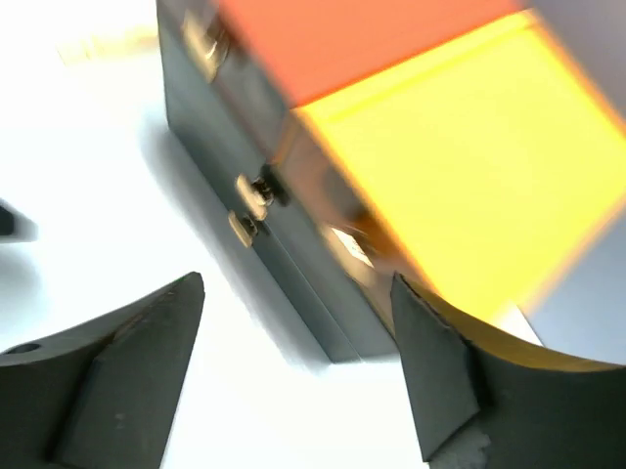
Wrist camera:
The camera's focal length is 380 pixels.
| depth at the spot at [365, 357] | 12.5 inches |
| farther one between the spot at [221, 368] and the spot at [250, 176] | the spot at [221, 368] |
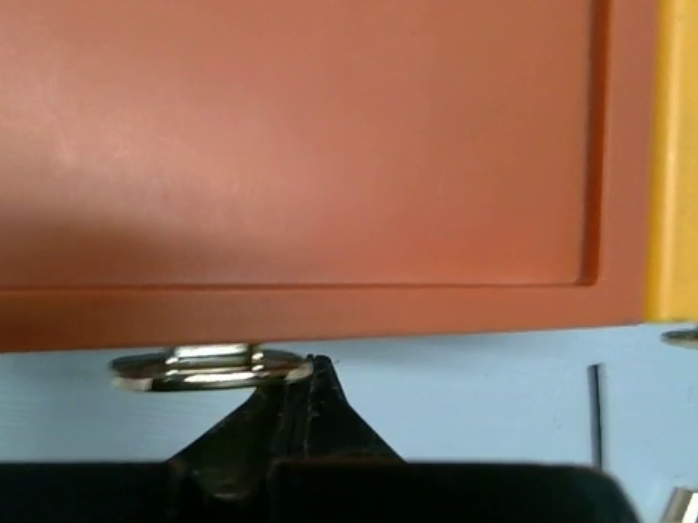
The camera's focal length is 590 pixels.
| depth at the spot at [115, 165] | 3.1 inches |
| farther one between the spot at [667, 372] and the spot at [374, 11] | the spot at [667, 372] |
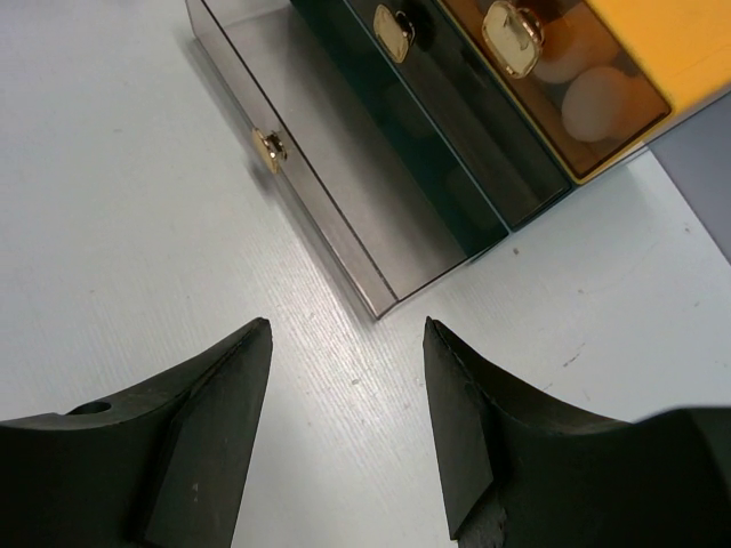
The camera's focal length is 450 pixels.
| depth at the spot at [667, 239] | 18.2 inches |
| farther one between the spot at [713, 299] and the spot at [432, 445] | the spot at [713, 299] |
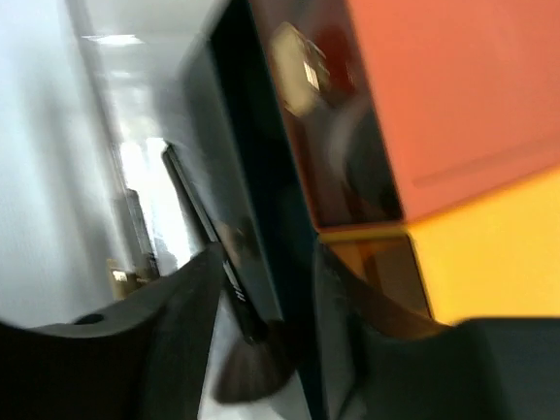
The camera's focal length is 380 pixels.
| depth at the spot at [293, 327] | 11.3 inches |
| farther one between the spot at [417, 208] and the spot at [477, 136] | the spot at [477, 136] |
